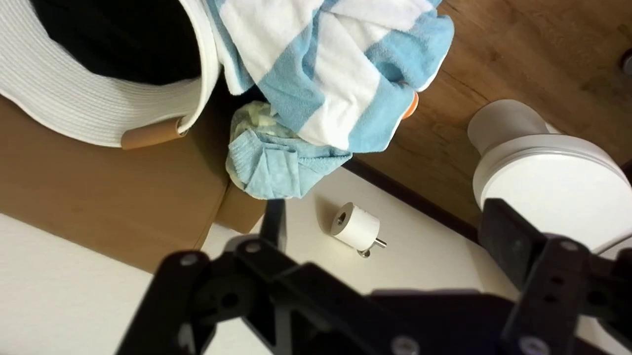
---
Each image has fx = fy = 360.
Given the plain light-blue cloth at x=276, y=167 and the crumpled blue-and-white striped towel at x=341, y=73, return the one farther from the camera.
The plain light-blue cloth.
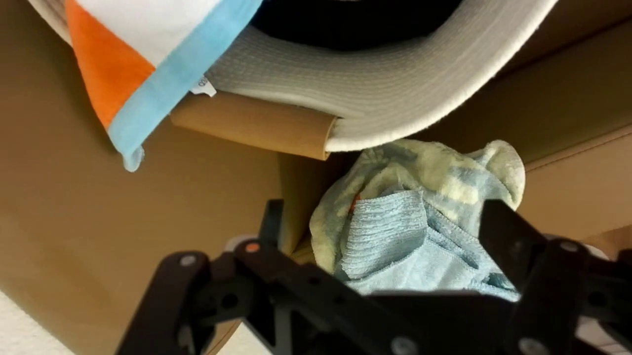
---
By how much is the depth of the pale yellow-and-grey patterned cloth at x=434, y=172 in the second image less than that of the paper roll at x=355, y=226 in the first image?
0.729 meters.
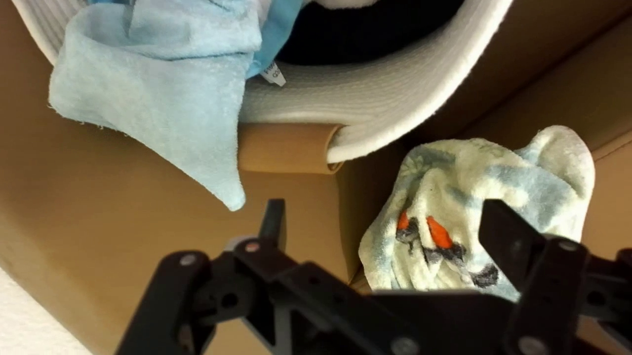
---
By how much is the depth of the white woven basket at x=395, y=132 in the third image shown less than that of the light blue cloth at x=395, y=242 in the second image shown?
0.157 meters.
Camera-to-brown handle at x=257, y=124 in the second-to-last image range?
About 0.249 meters.
